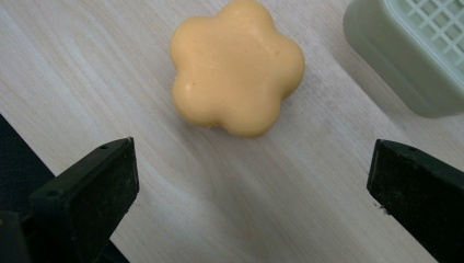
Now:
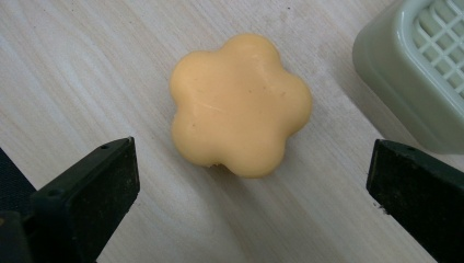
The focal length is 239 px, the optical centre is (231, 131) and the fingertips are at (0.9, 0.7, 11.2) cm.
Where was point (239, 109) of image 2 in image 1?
[236, 68]
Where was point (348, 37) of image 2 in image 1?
[339, 9]
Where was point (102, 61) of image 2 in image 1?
[104, 37]
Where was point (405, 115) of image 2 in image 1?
[395, 81]
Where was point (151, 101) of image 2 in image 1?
[152, 73]
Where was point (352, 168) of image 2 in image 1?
[346, 133]
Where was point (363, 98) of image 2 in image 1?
[355, 66]
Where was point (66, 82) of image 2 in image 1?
[70, 57]
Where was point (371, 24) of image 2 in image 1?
out of view
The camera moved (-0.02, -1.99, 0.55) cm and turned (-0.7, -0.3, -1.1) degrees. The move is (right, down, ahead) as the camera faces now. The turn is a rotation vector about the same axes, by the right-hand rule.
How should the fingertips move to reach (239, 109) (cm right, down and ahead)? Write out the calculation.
In image 1: (236, 68)
Lens distortion: small
Without the rotation = (236, 68) rotated by (0.7, 0.3, 1.1) degrees = (239, 65)
Shift in y = 65 - 109 = -44 px
Pixels from centre = 65 - 131 = -66 px
Depth = (focal length * move down - pixels from centre * move ahead) / shift = (239 * (-1.99) - (-66) * 0.55) / (-44) = (-475.61 - (-36.3)) / (-44) = -439.31 / (-44) = 10.0 cm
Right of the camera = (x - centre x) * depth / focal length = (239 - 231) * 10.0 / 239 = 0.3 cm
Down from the camera = (y - centre y) * depth / focal length = (109 - 131) * 10.0 / 239 = -0.9 cm
From the fingertips = (right, down, depth) - fingertips = (0.3, -0.9, 10.0) - (0.9, 0.7, 11.2) = (-0.6, -1.6, -1.2) cm
Is that point where the fingertips would close? no
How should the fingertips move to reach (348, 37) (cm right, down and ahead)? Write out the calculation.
In image 1: (339, 9)
Lens distortion: small
Without the rotation = (339, 9) rotated by (0.7, 0.3, 1.1) degrees = (344, 7)
Shift in y = 7 - 37 = -30 px
Pixels from centre = 7 - 131 = -124 px
Depth = (focal length * move down - pixels from centre * move ahead) / shift = (239 * (-1.99) - (-124) * 0.55) / (-30) = (-475.61 - (-68.2)) / (-30) = -407.41 / (-30) = 13.6 cm
Right of the camera = (x - centre x) * depth / focal length = (348 - 231) * 13.6 / 239 = 6.7 cm
Down from the camera = (y - centre y) * depth / focal length = (37 - 131) * 13.6 / 239 = -5.3 cm
From the fingertips = (right, down, depth) - fingertips = (6.7, -5.3, 13.6) - (0.9, 0.7, 11.2) = (5.8, -6.0, 2.4) cm
Is that point where the fingertips would close? no
